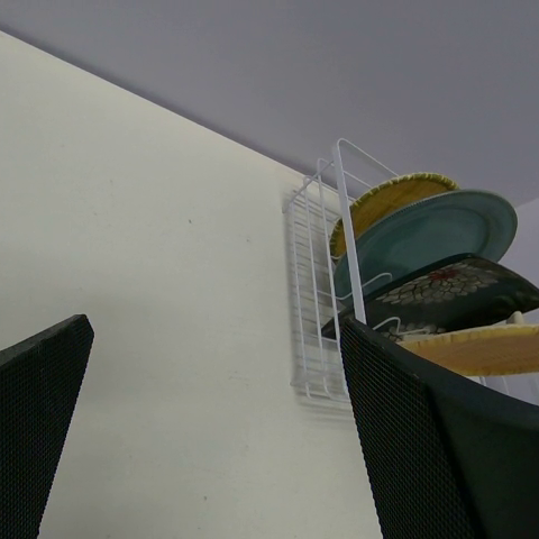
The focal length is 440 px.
fingertip distance (the teal plate at pixel x=460, y=221): 45 cm
sideways alignment to the yellow plate at pixel x=401, y=191: right: 20 cm
the yellow plate at pixel x=401, y=191 distance along gripper axis: 32 cm
